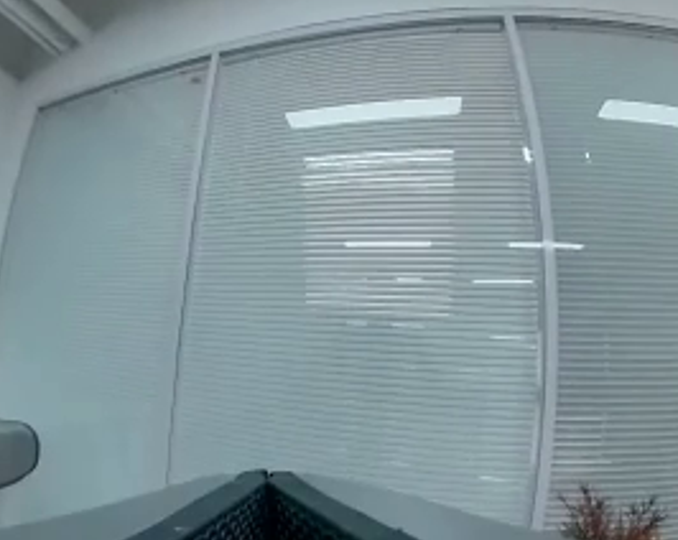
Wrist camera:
### does the point at x=44, y=393 sit closer to the lens than the point at x=544, y=334 does
No.

### Distance of the point at x=314, y=378 from the lens in cm? Digits only.
103.4

### how far away is the point at x=544, y=334 from the point at x=261, y=431
Report lengths in cm. Digits only.
80.5

